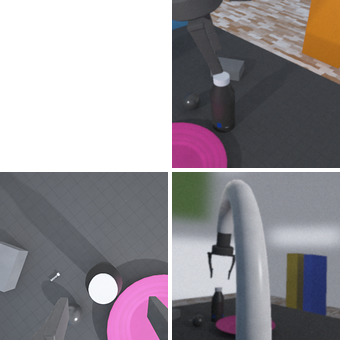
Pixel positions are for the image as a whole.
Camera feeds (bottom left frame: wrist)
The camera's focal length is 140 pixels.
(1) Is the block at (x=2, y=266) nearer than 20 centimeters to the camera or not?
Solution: no
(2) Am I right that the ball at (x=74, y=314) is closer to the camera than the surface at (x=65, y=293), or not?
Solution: yes
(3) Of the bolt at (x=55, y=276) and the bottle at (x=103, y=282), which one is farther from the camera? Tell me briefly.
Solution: The bolt, I'd say.
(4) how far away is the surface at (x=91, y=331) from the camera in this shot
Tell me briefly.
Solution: 27.4 centimeters.
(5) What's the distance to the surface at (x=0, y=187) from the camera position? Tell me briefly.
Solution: Its depth is about 30.7 centimeters.
